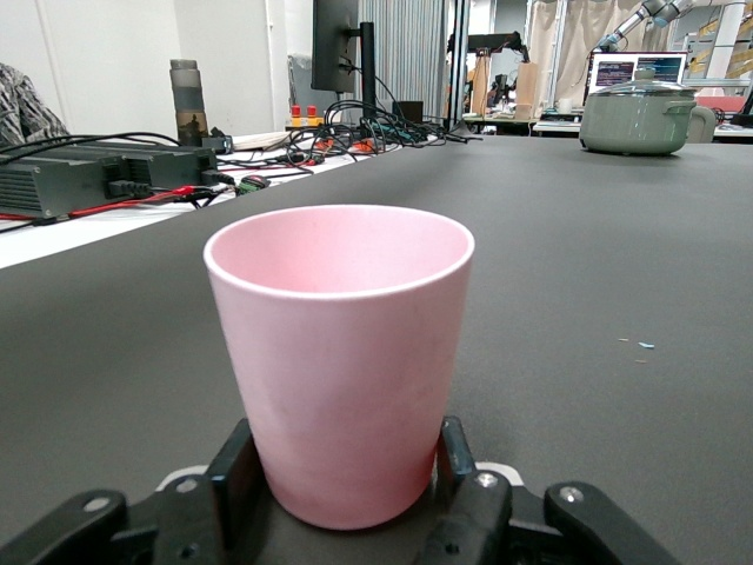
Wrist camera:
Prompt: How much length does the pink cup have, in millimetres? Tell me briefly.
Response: In the real world, the longest dimension of the pink cup is about 96 millimetres.

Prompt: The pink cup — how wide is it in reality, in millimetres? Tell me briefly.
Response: The physical width of the pink cup comes out to 58 millimetres.

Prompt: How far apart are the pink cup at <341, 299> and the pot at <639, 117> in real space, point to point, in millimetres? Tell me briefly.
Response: The pink cup at <341, 299> and the pot at <639, 117> are 1187 millimetres apart.

